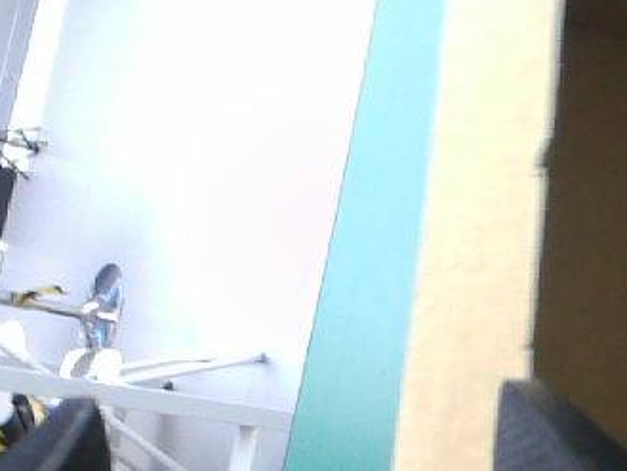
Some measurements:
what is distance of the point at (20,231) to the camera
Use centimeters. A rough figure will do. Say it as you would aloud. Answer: five hundred twenty-nine centimetres
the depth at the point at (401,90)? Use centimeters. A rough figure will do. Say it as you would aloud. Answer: seventy-three centimetres
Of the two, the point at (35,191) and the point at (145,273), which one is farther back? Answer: the point at (35,191)
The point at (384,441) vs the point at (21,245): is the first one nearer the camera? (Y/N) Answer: Y
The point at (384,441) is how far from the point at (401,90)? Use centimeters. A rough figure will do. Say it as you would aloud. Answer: twenty-seven centimetres
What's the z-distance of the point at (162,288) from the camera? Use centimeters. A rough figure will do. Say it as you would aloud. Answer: three hundred forty-six centimetres
